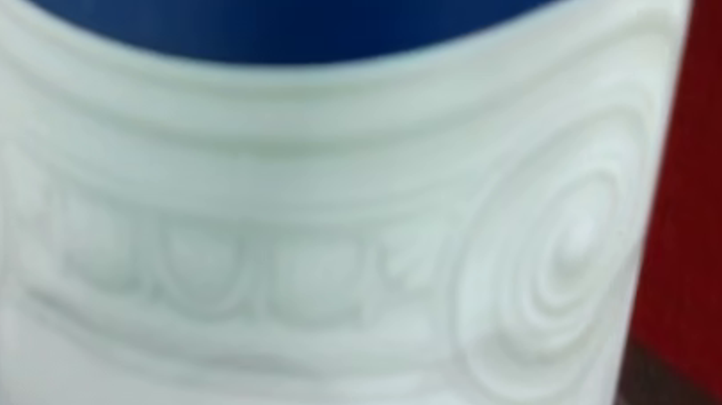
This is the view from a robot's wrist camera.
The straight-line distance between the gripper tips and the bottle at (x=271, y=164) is 6.0 centimeters.
